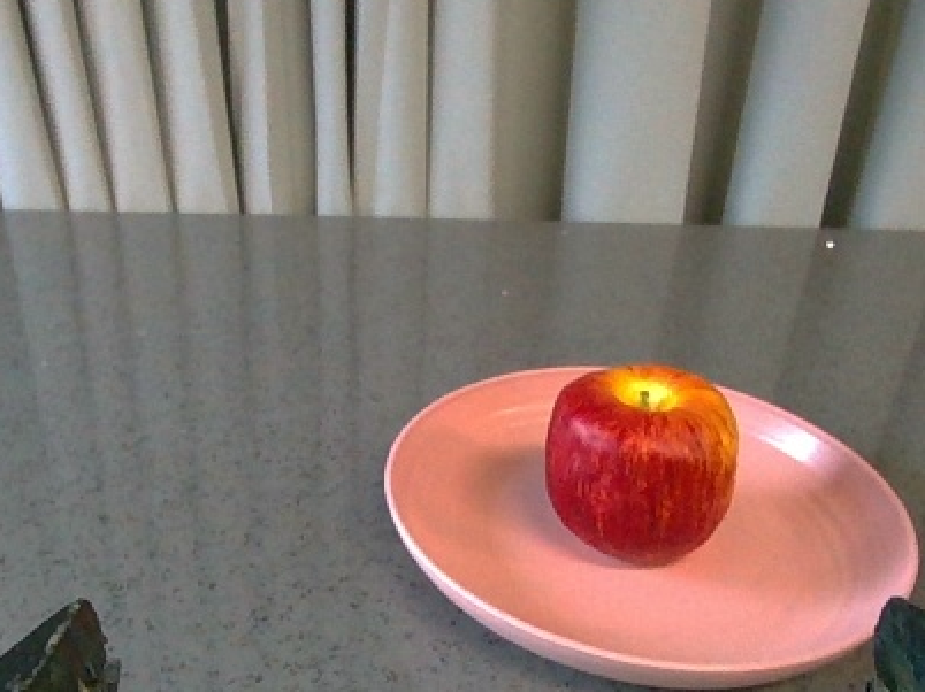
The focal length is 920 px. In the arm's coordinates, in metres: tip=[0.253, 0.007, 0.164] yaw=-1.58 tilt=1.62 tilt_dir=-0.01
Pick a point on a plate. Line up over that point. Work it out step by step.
Plate: at (783, 591)
Where the gripper would land: below the image
Error right in the image ≈ 0.139 m
Error up in the image ≈ 0.186 m
Image right, in the arm's axes = (cos(yaw), sin(yaw)) = (cos(-1.58), sin(-1.58)) = (-0.009, -1.000)
Image up, in the arm's axes = (-sin(yaw), cos(yaw)) = (1.000, -0.009)
Move = error right · image right + error up · image up = 0.139 · (-0.009, -1.000) + 0.186 · (1.000, -0.009) = (0.185, -0.141) m
Goal = tip + move = (0.253, 0.007) + (0.185, -0.141) = (0.438, -0.134) m
Length of the move = √(0.185² + (-0.141)²) = 0.233 m
Lined up before moving (within 0.02 m)? 0.233 ≥ 0.02, so no
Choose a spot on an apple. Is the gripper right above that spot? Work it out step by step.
Apple: at (645, 435)
Where the gripper would land: below the image
Error right in the image ≈ 0.080 m
Error up in the image ≈ 0.193 m
Image right, in the arm's axes = (cos(yaw), sin(yaw)) = (cos(-1.58), sin(-1.58)) = (-0.009, -1.000)
Image up, in the arm's axes = (-sin(yaw), cos(yaw)) = (1.000, -0.009)
Move = error right · image right + error up · image up = 0.080 · (-0.009, -1.000) + 0.193 · (1.000, -0.009) = (0.192, -0.082) m
Goal = tip + move = (0.253, 0.007) + (0.192, -0.082) = (0.445, -0.075) m
Length of the move = √(0.192² + (-0.082)²) = 0.209 m
Lined up (within 0.02 m)? 0.209 ≥ 0.02, so no
